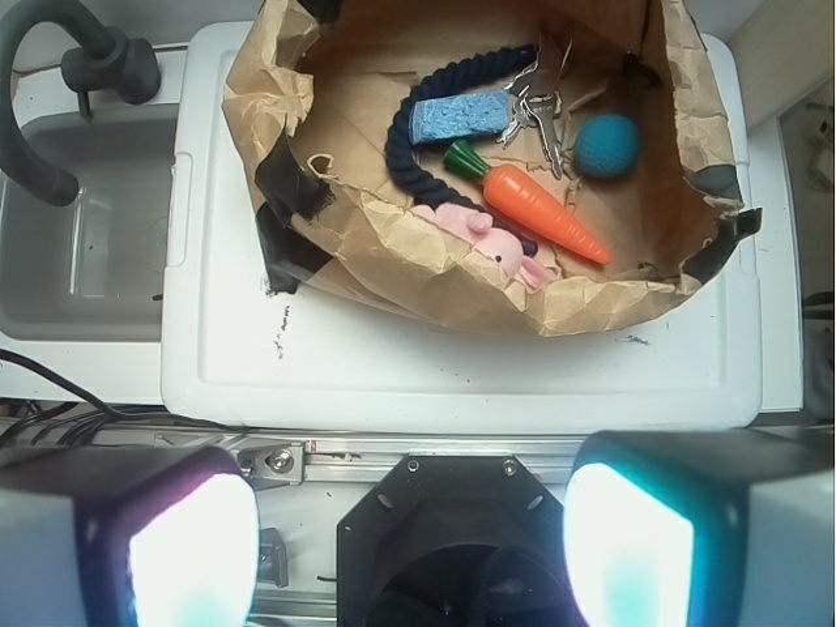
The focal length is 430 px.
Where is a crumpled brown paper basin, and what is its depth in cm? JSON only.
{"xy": [392, 250], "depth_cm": 17.8}
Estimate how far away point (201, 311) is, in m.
0.30
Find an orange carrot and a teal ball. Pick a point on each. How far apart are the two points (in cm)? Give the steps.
Orange carrot: pixel (544, 217), depth ≈ 27.4 cm
Teal ball: pixel (608, 145), depth ≈ 26.5 cm
Difference in the image plane ≈ 5.9 cm
Depth difference = 27.4 − 26.5 = 0.9 cm
Total distance = √(difference in the image plane² + depth difference²) = √(5.9² + 0.9²) = 6.0 cm
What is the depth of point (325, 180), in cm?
17.6
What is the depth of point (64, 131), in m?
0.32
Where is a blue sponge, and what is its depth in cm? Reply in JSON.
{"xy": [459, 118], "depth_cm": 27.4}
